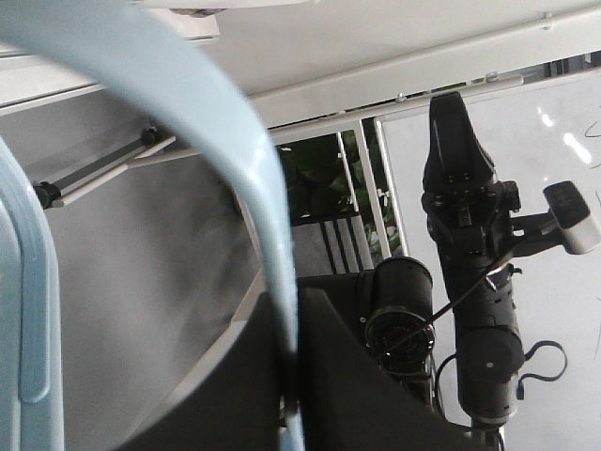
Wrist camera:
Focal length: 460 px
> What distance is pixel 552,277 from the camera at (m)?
roughly 1.21 m
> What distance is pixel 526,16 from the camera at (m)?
roughly 1.31 m
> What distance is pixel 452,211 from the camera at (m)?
roughly 0.39 m
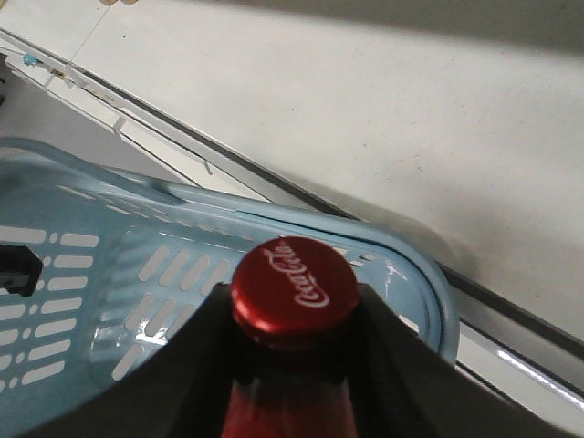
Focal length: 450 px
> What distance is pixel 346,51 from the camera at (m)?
roughly 0.36 m
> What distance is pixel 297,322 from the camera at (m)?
roughly 0.09 m
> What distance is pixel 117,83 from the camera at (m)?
roughly 0.56 m
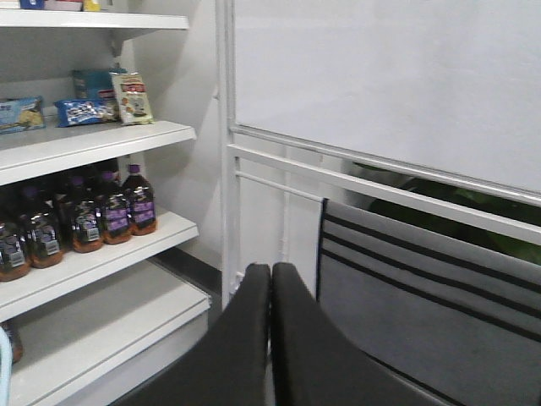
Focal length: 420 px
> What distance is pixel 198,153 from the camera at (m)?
roughly 1.38 m
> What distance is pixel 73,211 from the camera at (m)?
roughly 1.08 m
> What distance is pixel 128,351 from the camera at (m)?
roughly 1.14 m
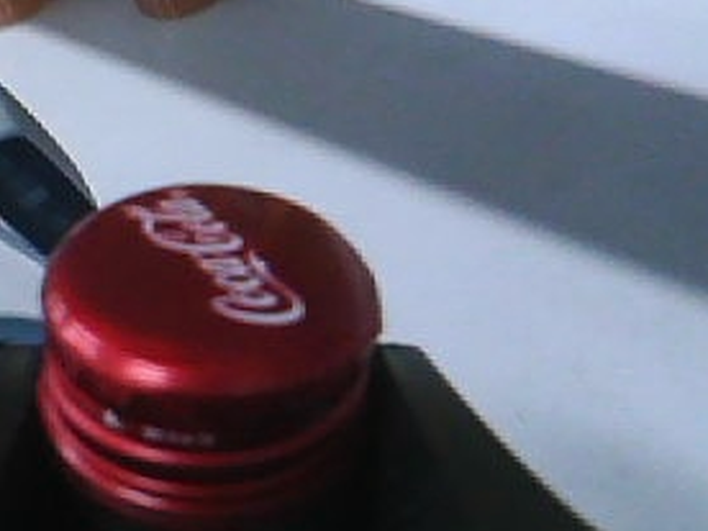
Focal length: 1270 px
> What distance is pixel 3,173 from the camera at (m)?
roughly 0.34 m
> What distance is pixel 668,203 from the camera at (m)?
roughly 0.59 m
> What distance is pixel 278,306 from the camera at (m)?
roughly 0.10 m
